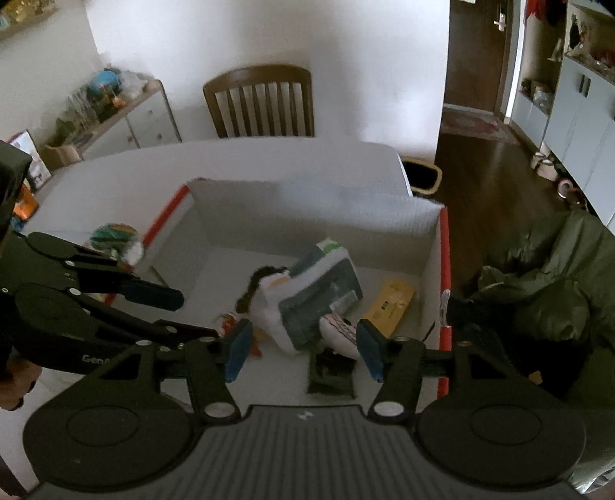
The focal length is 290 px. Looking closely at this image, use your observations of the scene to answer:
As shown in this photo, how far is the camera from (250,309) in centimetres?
26.7

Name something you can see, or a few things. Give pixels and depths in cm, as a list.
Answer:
- doll (338, 335): 22.0 cm
- sideboard (127, 111): 92.0 cm

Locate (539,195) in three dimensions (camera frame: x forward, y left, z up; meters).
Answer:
(1.454, -1.608, 0.416)

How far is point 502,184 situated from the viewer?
1554 millimetres

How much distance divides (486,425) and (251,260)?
33.0cm

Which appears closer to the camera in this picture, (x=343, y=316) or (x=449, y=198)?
(x=343, y=316)

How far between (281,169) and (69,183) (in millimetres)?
689

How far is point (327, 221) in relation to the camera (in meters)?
0.293

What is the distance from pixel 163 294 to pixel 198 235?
0.475ft

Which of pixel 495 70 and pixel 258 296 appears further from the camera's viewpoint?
pixel 495 70

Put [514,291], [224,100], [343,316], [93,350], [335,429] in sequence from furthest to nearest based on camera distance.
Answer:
[224,100] > [514,291] > [343,316] > [93,350] > [335,429]

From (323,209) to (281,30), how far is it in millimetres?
1039

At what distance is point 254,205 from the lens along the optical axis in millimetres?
303

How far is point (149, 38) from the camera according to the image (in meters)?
0.886

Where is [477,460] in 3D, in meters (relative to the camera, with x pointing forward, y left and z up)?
(0.035, -0.031, -0.037)

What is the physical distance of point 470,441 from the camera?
0.040 metres

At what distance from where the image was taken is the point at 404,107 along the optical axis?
1.065m

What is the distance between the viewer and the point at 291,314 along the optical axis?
25.3 cm
